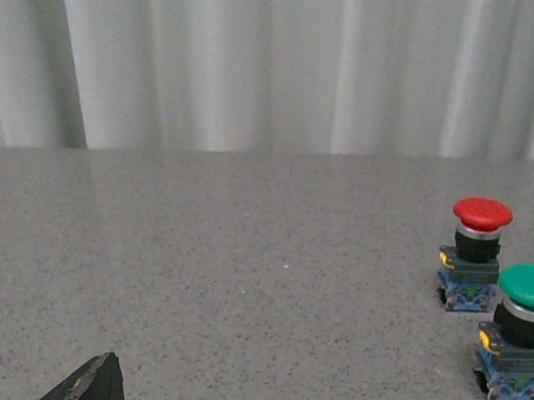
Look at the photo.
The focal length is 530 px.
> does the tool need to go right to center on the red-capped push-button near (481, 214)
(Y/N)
Y.
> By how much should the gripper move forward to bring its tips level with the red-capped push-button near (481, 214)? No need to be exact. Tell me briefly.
23 centimetres.
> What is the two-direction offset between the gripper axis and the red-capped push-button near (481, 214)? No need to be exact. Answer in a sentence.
Go 13 centimetres right and 8 centimetres down.
